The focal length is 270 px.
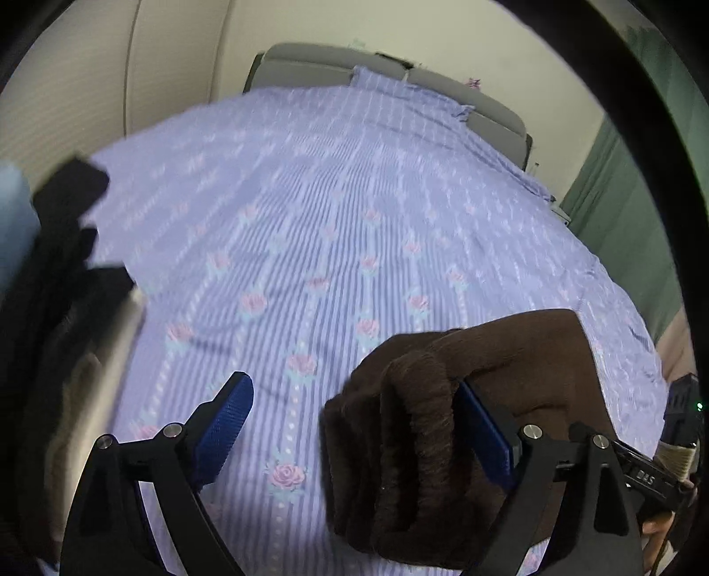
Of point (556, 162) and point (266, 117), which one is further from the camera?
point (556, 162)

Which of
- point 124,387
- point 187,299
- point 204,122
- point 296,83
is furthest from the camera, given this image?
point 296,83

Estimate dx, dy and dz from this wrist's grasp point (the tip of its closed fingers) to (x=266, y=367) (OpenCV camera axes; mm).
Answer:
(-65, 17, 70)

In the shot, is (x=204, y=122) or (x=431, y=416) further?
(x=204, y=122)

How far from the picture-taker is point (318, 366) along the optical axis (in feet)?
0.702

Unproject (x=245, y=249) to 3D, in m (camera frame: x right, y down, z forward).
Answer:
(-0.118, -0.057, 0.286)

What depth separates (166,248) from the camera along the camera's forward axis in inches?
10.77

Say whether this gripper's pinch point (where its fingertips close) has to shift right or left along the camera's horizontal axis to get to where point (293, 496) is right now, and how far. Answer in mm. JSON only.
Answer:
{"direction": "left", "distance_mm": 38}

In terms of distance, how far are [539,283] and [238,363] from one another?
1.729 ft

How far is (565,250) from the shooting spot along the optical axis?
0.635 metres

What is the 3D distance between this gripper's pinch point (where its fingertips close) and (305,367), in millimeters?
89

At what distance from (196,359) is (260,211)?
23.0 cm

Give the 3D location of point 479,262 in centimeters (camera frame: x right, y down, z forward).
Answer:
(21.0, -6.3, 40.8)

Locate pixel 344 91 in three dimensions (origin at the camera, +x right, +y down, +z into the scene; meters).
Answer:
(-0.031, -1.013, 1.032)

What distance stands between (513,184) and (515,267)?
2.744ft

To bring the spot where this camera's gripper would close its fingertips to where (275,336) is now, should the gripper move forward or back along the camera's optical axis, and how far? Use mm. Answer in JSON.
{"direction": "forward", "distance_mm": 90}

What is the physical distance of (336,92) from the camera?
1.019 metres

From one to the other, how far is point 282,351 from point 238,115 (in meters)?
0.897

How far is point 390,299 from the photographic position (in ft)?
0.936

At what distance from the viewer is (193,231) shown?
0.301 m

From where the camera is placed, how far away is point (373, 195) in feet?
1.465

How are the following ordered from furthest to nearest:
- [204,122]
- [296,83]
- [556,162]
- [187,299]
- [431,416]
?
[556,162] → [296,83] → [204,122] → [187,299] → [431,416]

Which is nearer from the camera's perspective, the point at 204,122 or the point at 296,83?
the point at 204,122

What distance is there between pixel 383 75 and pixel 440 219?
1.339 meters

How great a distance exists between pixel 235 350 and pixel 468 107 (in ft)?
5.516

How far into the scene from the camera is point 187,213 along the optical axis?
0.327 metres

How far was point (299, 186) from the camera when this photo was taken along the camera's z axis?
0.417 metres
